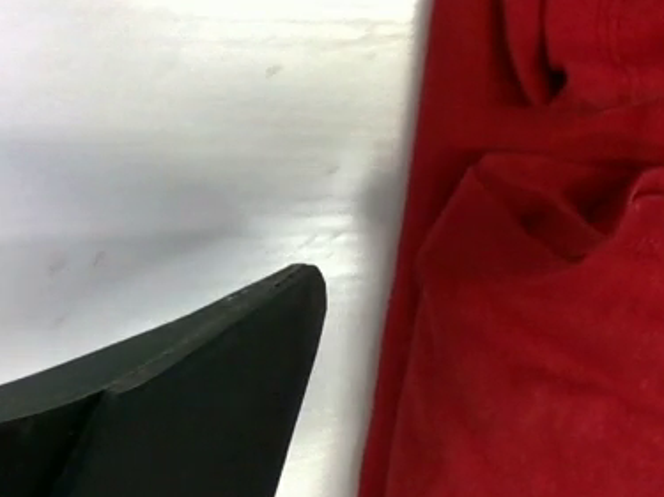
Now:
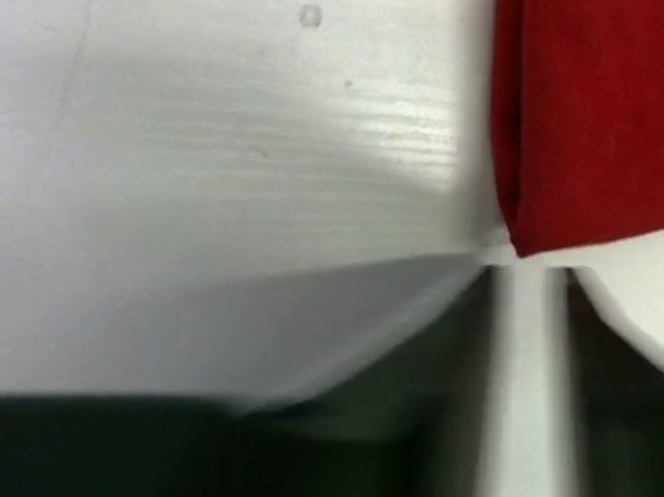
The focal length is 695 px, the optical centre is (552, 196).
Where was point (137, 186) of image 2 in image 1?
out of view
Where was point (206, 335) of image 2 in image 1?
out of view
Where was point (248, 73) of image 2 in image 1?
out of view
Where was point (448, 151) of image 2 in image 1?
out of view
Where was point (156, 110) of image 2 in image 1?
out of view
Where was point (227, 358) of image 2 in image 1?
out of view
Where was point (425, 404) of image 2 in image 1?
on the gripper
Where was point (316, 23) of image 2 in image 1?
out of view
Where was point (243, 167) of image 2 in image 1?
out of view
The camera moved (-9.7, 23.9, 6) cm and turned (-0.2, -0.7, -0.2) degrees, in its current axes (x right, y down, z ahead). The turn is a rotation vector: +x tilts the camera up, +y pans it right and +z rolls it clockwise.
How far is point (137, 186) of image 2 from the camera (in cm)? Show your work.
In image 1: out of view, so can't triangulate
Depth ≈ 11.2 cm
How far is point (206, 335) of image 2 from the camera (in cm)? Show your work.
In image 1: out of view, so can't triangulate
Depth ≈ 12.4 cm
